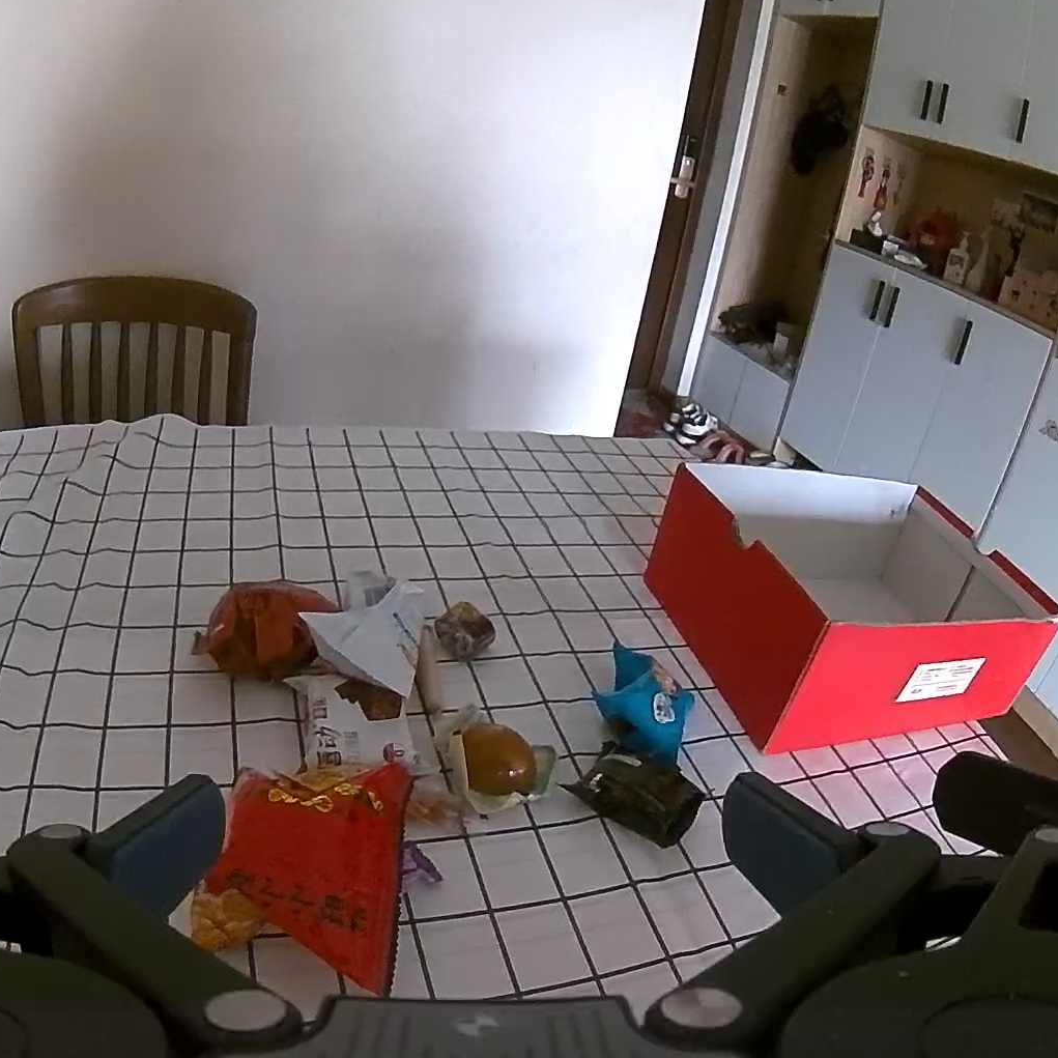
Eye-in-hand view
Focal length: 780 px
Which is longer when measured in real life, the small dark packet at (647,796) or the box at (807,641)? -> The box
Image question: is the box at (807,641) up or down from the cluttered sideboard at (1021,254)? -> Down
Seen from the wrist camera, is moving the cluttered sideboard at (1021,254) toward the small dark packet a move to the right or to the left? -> Left
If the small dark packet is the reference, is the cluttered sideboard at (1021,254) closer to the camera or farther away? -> Farther
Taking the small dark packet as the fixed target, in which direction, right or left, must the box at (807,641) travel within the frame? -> Left
